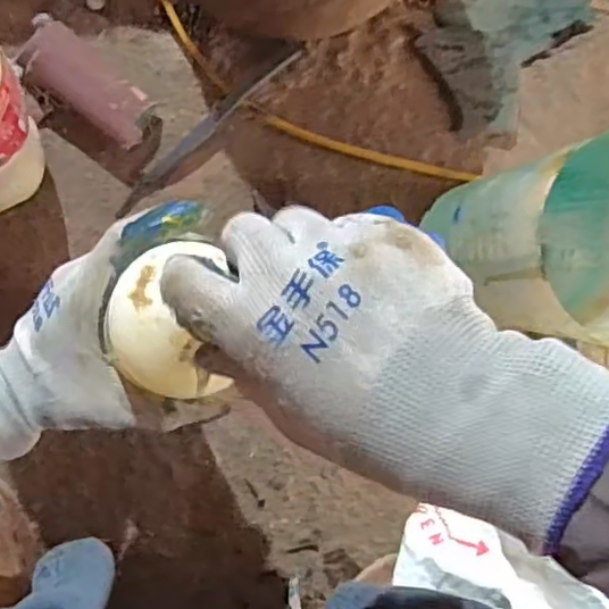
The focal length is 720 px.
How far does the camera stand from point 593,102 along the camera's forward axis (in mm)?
694

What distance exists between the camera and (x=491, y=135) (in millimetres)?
659

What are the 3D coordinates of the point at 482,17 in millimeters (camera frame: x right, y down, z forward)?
(150, -253, 667)

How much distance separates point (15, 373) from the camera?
1.209 feet

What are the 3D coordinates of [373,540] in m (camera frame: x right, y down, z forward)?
(0.055, 0.208, 0.649)

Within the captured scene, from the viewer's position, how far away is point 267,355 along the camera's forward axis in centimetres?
24.4

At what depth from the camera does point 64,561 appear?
0.395 metres

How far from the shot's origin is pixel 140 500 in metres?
0.589

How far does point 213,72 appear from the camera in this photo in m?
0.606

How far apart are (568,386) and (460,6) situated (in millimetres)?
514

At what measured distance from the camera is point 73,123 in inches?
22.79

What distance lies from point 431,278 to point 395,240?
1.9 centimetres

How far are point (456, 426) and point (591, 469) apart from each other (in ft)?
0.126

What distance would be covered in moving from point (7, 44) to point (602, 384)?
20.31 inches

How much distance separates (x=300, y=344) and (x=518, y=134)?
50.9 centimetres

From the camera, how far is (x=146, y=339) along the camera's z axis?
0.330 meters

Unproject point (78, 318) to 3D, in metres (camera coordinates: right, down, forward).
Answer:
(-0.120, 0.008, 0.364)
